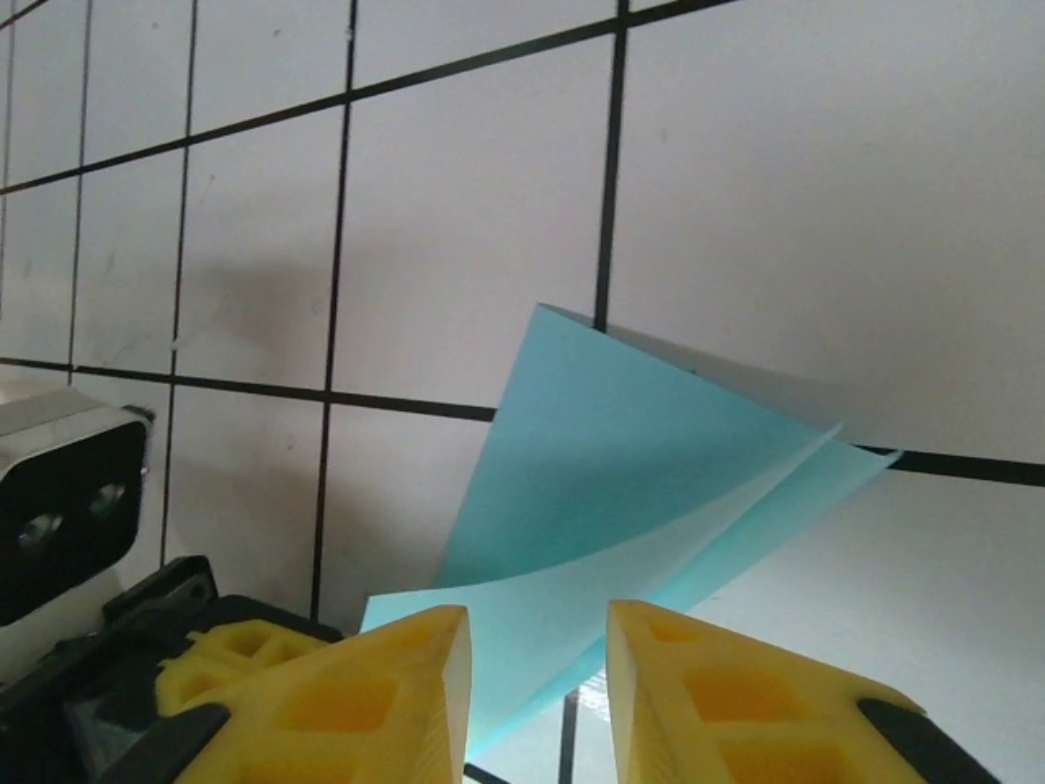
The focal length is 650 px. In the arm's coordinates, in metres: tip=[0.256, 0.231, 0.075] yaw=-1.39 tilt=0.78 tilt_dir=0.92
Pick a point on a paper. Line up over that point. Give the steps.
Paper: pixel (632, 481)
Where the gripper would land: (692, 568)
Offset right in the picture ≈ -0.014 m
Offset up in the picture ≈ 0.020 m
Picture right, in the arm's axes = (cos(yaw), sin(yaw)) = (cos(-1.39), sin(-1.39)) = (0.180, -0.984)
Picture up, in the arm's axes = (-sin(yaw), cos(yaw)) = (0.984, 0.180)
Move = offset right · picture right + offset up · picture up = -0.014 · (0.180, -0.984) + 0.020 · (0.984, 0.180) = (0.017, 0.017) m
Target = tip + move = (0.256, 0.231) + (0.017, 0.017) = (0.273, 0.248) m
Distance to move = √(0.017² + 0.017²) = 0.024 m
Already lined up (within 0.02 m)? 0.024 ≥ 0.02, so no
